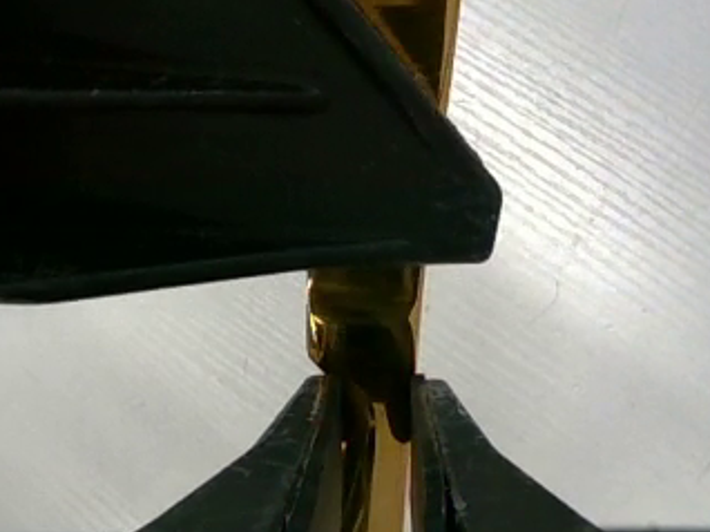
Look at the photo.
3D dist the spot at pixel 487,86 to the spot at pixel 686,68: 0.064 m
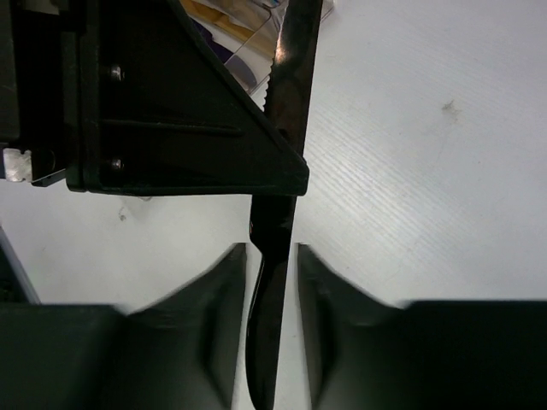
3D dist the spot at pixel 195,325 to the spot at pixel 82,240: 0.389 m
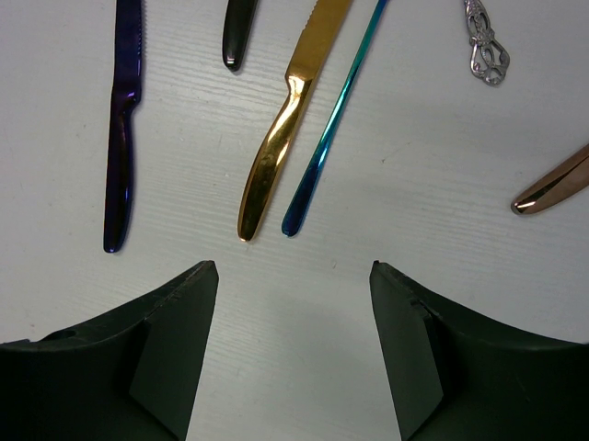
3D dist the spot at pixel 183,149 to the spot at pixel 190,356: 0.151 m
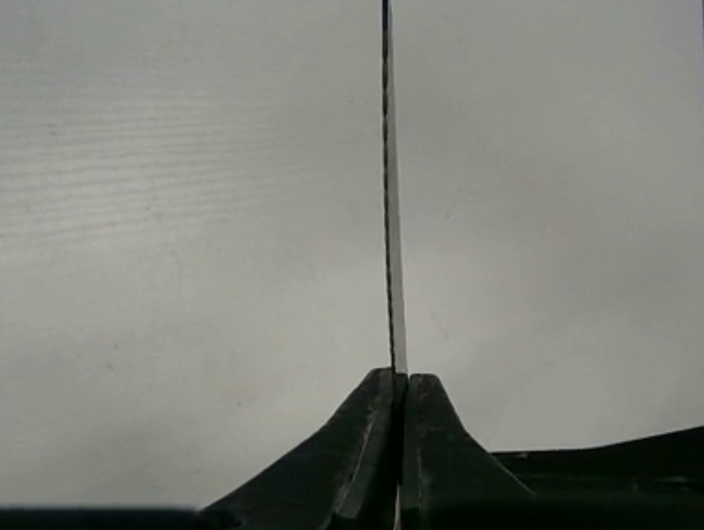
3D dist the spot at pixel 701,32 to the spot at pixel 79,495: 0.629 m
